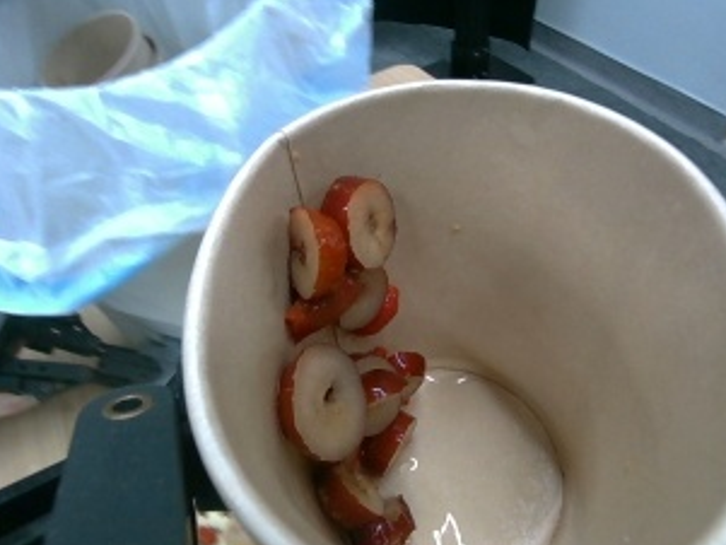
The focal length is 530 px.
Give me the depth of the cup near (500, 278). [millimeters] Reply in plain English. Roughly 137 mm.
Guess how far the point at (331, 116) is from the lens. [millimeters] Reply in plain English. About 93 mm.
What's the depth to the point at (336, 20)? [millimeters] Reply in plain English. I'd estimate 288 mm.
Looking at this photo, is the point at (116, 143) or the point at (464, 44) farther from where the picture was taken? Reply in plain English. My answer is the point at (464, 44).
